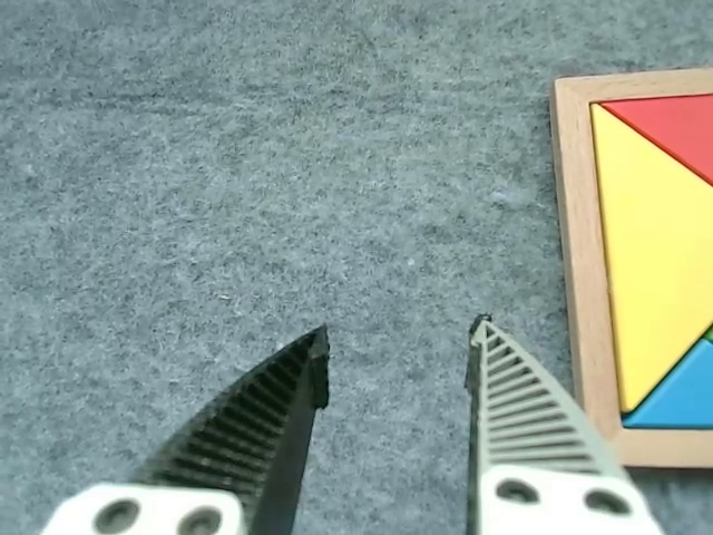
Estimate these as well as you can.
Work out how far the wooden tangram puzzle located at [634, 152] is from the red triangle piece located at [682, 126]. 0.017 m
